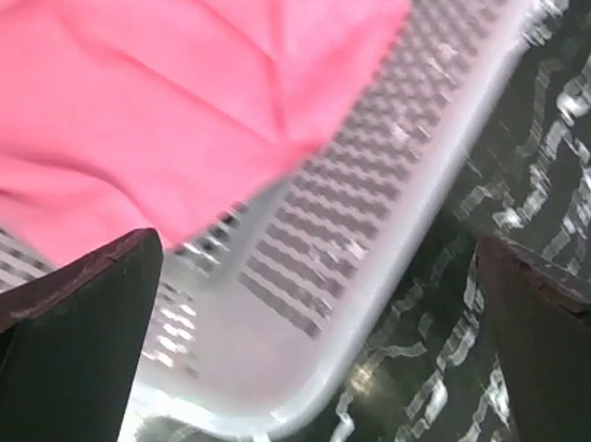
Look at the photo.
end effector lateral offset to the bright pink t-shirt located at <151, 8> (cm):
left: 8.8
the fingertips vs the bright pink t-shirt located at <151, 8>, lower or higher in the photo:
lower
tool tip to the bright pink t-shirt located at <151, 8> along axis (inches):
6.6
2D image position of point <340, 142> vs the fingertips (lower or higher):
higher
